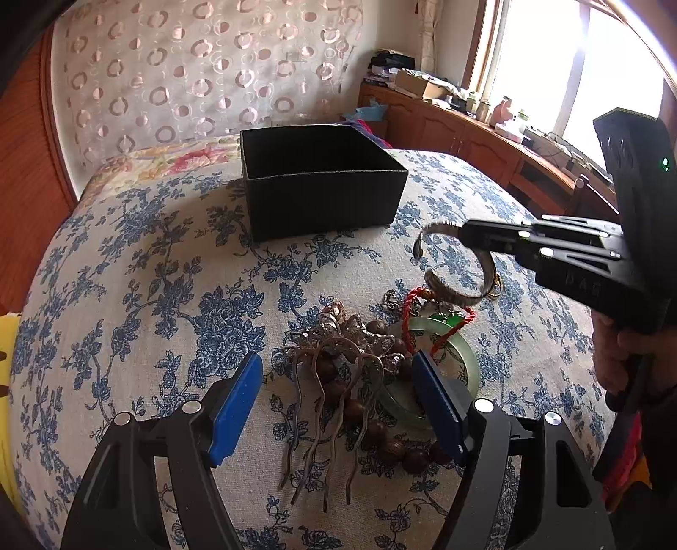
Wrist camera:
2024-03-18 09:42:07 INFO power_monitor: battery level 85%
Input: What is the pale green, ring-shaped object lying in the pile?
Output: It looks like a bangle.
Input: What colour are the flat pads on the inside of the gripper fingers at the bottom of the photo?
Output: Blue
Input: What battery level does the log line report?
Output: The log line reports a battery level of 85%.
Input: How far does the camera sit from the blue floral spread near column 148, row 296 (mm)? Answer in a sentence.
Output: The range from the camera to the blue floral spread near column 148, row 296 is 153 millimetres.
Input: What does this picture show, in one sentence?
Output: Grippers reach over a table with a patterned cloth, where a small pile of jewellery lies in front of an open container, with a window and wooden cabinets behind.
Input: How much distance separates the camera from the point near column 334, row 443 (mm)? Answer in a sentence.
Output: The depth at the point near column 334, row 443 is 114 millimetres.
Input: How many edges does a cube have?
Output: A cube has 12 edges.
